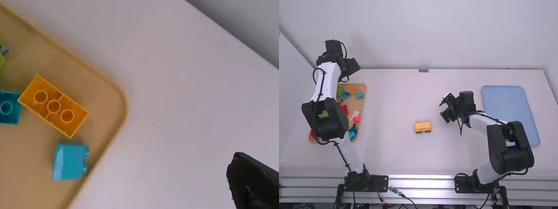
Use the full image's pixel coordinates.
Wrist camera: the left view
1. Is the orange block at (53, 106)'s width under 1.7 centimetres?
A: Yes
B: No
B
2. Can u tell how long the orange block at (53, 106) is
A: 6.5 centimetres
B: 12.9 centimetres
A
